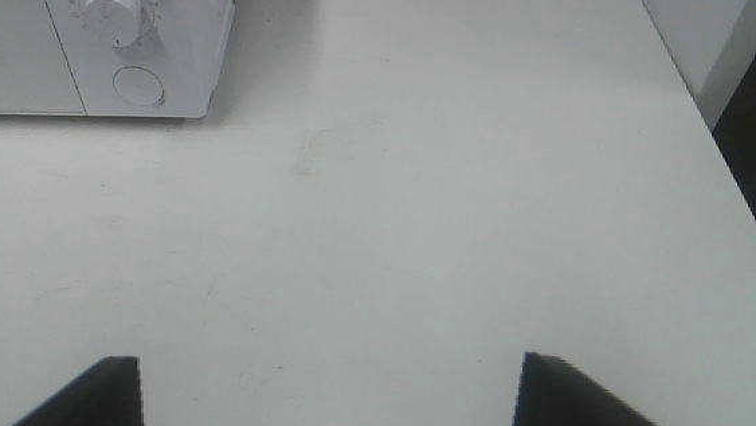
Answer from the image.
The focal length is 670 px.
What's the grasp width for the round button located at (136, 85)? Use a full sentence. -> A grasp on the round button located at (136, 85) requires a jaw opening of about 3.5 cm.
